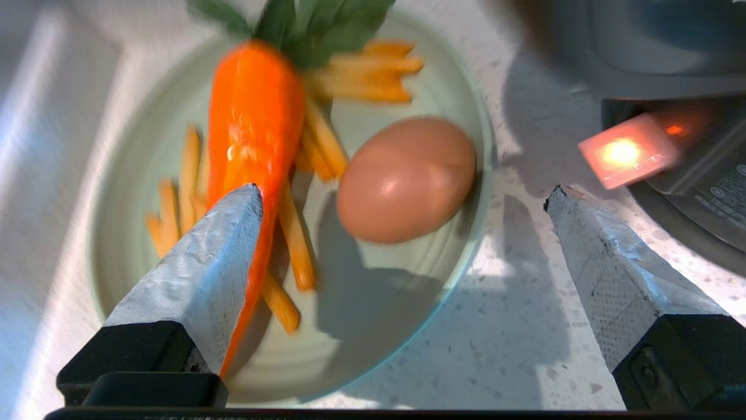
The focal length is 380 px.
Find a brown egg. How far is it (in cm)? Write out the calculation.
Pixel: (405, 184)
Edge pixels: (353, 235), (459, 129)
Size in pixels = sqrt((459 - 353)**2 + (235 - 129)**2) = 150 px
True size ~ 6.1 cm
Depth = focal length * true size / size in pixels = 380 * 6.1 / 150 = 15.5 cm
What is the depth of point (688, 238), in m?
0.138
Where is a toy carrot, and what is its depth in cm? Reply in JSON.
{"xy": [257, 101], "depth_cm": 16.5}
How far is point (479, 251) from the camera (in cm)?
16.1
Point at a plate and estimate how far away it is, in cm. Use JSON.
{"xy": [387, 283], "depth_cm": 16.6}
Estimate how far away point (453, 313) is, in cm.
15.6
